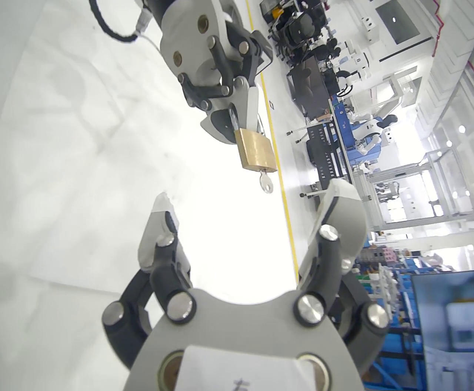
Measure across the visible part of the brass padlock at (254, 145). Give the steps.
Physical size ≈ 3.7 cm
Edges: (251, 130), (261, 172)
Size in the image = √((261 − 251)² + (172 − 130)²) = 43 px
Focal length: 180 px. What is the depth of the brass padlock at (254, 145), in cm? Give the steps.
Depth = focal length × physical size / size in the image = 180 × 3.7 / 43 = 15.5 cm
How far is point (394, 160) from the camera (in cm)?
510.4
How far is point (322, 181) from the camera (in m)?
2.743
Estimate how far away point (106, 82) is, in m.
0.249
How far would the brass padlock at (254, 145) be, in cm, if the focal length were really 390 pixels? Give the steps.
Depth = focal length × physical size / size in the image = 390 × 3.7 / 43 = 33.6 cm
